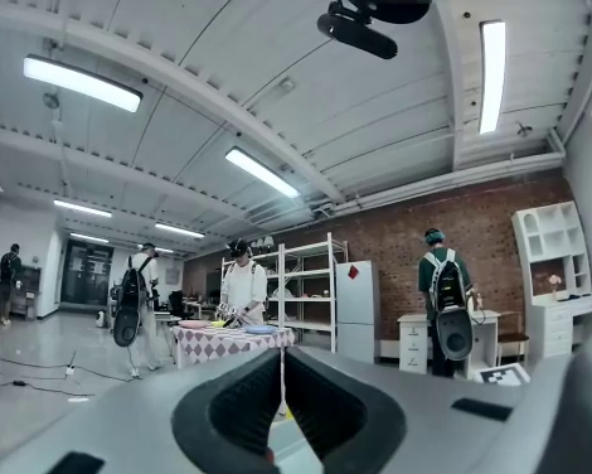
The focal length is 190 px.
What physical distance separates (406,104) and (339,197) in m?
1.90

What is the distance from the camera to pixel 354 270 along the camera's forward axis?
8.571 ft

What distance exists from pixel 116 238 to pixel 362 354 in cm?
652.8

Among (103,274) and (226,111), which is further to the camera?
(103,274)

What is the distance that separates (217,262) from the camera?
17.048ft

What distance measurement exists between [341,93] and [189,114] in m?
1.61

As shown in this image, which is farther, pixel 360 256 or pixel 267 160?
pixel 360 256

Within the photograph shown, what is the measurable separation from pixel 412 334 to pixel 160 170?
4.34 meters

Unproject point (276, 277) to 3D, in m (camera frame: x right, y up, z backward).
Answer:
(-0.376, -0.799, -3.618)

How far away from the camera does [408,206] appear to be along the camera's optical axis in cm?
293.0

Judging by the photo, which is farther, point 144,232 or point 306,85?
point 144,232

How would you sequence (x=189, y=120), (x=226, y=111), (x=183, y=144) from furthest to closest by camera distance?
1. (x=183, y=144)
2. (x=189, y=120)
3. (x=226, y=111)

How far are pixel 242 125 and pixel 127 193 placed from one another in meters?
3.03

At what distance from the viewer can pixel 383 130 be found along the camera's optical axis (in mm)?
2101

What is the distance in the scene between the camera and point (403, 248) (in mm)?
2849

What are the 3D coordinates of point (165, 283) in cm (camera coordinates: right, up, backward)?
(-390.2, -133.1, -483.7)

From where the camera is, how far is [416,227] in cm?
279.7

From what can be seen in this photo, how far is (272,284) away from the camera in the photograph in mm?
3774

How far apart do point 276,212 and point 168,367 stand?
3.25m

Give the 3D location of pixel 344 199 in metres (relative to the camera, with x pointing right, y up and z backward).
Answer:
(0.923, 0.712, -3.578)

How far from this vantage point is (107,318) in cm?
352.9

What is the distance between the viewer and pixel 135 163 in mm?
2284

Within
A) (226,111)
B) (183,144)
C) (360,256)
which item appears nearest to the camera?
(226,111)
